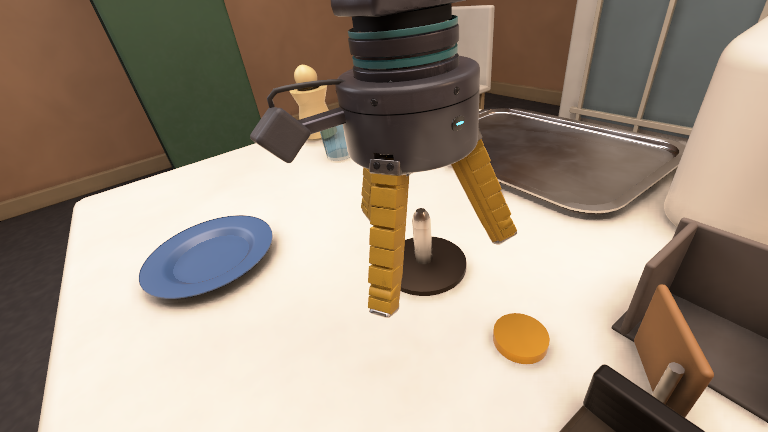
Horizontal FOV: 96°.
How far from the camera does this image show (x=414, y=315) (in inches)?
16.71

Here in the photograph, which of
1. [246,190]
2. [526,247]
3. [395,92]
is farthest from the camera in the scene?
[246,190]

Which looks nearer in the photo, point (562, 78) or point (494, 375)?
point (494, 375)

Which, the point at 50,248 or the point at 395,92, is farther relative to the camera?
the point at 50,248

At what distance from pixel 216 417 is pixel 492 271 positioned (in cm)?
35.8

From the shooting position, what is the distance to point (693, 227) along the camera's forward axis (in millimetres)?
350

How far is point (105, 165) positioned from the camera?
2.735 metres

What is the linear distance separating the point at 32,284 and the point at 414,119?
2.478m

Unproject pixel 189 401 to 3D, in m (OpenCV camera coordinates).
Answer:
(-0.203, 0.193, 0.365)

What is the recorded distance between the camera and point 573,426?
29.1cm

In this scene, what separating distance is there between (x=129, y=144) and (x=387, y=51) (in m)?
3.316

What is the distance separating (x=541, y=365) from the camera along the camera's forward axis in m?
0.353

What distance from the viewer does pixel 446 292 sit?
17.69 inches

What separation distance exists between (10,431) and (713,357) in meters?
1.836

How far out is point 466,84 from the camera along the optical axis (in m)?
0.189

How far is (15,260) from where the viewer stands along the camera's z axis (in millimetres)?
2019

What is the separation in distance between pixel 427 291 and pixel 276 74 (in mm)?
3252

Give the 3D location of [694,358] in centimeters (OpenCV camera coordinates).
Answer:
(22.6, 10.4, 25.5)

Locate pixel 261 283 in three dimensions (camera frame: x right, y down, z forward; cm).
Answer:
(-17.6, 9.7, 50.4)

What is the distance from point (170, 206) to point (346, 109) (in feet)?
2.251

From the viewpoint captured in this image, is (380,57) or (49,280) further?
(49,280)

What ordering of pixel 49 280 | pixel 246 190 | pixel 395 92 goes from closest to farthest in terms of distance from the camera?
1. pixel 395 92
2. pixel 246 190
3. pixel 49 280

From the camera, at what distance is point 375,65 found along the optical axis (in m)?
0.188
